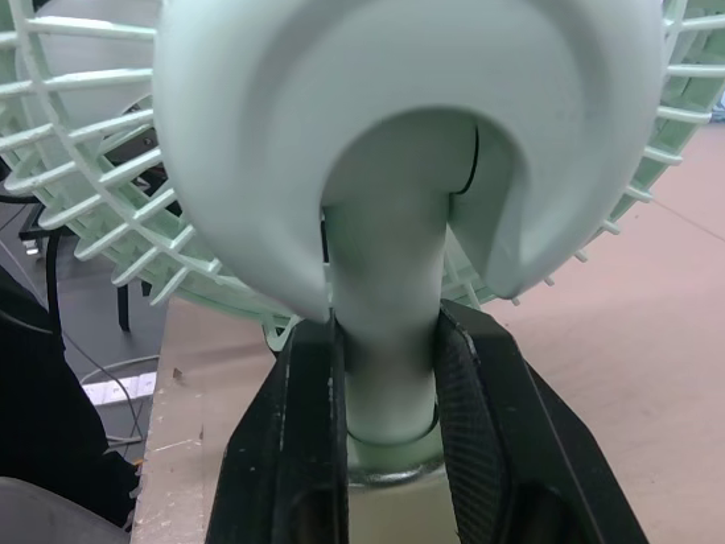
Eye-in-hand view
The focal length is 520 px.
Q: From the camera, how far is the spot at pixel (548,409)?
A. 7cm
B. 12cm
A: A. 7cm
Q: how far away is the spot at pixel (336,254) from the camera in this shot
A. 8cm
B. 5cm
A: A. 8cm
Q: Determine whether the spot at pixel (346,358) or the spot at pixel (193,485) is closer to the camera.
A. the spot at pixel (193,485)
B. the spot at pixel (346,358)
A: B. the spot at pixel (346,358)
